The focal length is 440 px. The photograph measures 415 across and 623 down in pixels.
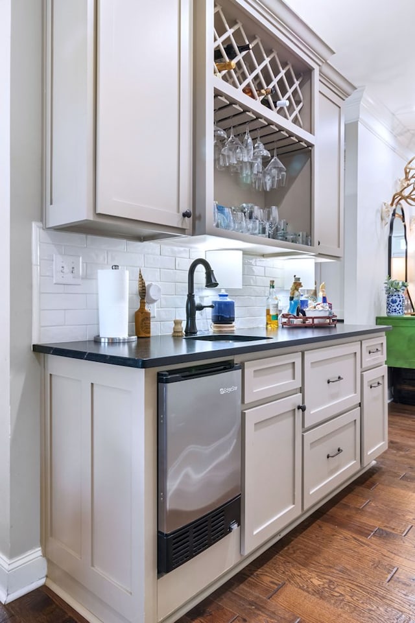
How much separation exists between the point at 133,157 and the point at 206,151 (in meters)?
0.39

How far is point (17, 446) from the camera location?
160 cm

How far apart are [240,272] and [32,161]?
1.28 m

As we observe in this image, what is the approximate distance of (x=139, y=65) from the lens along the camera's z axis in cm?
161

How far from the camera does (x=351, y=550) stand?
1.85 m

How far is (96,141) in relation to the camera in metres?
1.48

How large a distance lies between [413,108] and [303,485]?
3847mm

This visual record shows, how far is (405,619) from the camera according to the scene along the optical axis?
1.43 m

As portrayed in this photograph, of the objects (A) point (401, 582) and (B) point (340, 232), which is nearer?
(A) point (401, 582)

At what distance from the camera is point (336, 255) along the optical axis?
9.78 feet

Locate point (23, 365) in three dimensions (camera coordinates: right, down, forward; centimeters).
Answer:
(-68, 20, 160)

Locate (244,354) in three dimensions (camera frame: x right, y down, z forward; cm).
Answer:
(14, 16, 162)

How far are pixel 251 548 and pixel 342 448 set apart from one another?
89cm

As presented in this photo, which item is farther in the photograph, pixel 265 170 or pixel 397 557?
pixel 265 170

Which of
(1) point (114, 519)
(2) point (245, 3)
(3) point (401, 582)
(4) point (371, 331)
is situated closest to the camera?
(1) point (114, 519)

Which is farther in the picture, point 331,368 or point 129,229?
point 331,368

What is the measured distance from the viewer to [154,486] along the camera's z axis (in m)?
1.28

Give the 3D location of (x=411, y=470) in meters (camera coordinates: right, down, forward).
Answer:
(1.29, 1.00, 2.75)

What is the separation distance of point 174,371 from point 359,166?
334 cm

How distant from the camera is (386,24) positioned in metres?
2.91

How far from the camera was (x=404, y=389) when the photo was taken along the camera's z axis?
451 centimetres

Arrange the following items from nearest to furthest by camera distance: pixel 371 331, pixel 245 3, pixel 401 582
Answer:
pixel 401 582
pixel 245 3
pixel 371 331

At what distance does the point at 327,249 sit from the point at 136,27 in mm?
1753
